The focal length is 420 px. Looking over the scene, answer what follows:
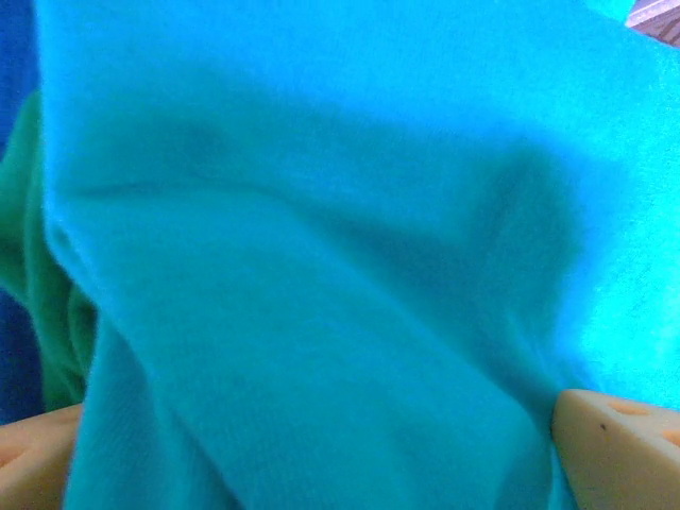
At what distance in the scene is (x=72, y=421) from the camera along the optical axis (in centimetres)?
7.8

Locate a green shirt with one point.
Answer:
(27, 255)

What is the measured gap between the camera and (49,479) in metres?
0.07

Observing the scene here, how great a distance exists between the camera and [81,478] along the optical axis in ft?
0.24

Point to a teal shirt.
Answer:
(319, 266)

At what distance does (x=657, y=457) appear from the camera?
0.07m

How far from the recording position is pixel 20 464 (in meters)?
0.06

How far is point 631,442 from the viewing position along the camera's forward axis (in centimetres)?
7.0

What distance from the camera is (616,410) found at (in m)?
0.08

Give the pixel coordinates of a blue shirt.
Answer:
[13,64]

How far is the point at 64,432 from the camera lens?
0.07 metres
